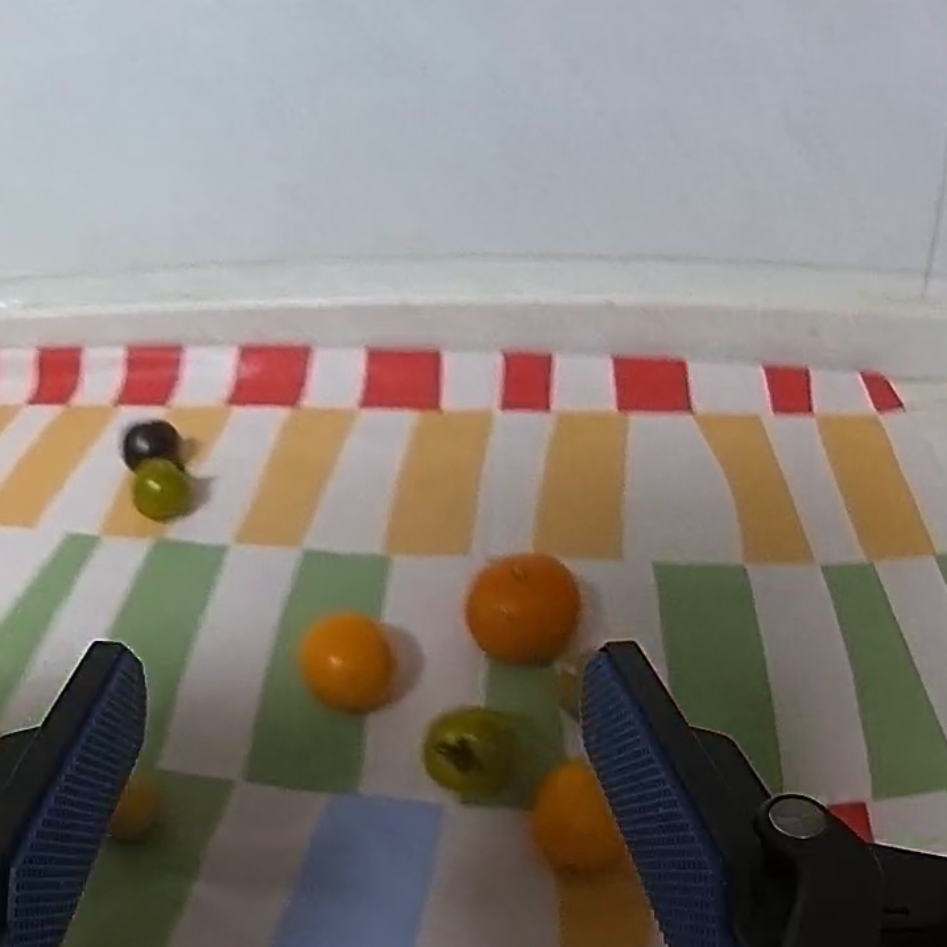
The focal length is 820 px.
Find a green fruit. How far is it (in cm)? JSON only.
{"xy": [471, 745], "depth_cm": 23.1}
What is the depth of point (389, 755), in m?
0.256
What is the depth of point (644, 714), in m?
0.094
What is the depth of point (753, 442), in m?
0.373
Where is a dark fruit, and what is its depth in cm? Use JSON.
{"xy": [149, 441], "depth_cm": 38.9}
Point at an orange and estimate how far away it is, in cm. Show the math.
Location: (522, 602)
Edges: (464, 609), (579, 609)
Span in pixels = 579 - 464 = 115 px
Real span ≈ 4.0 cm
Depth = focal length · real span / span in pixels = 820 · 4.0 / 115 = 28.5 cm
